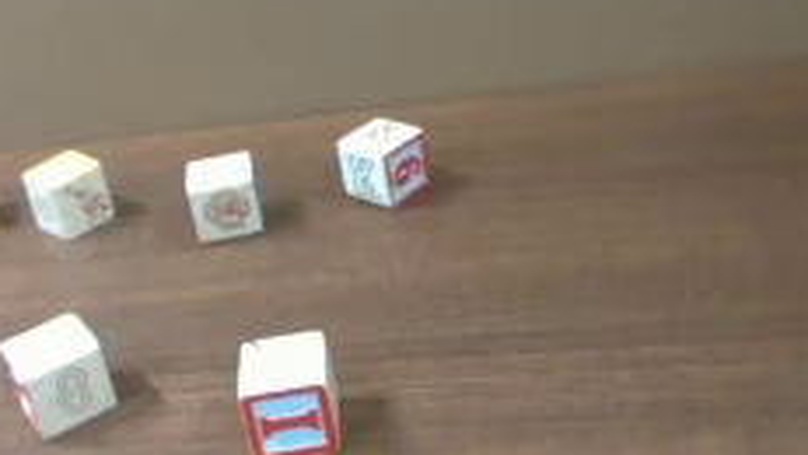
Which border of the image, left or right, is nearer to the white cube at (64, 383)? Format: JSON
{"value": "left"}
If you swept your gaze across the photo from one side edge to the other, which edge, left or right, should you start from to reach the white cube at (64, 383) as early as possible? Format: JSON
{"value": "left"}
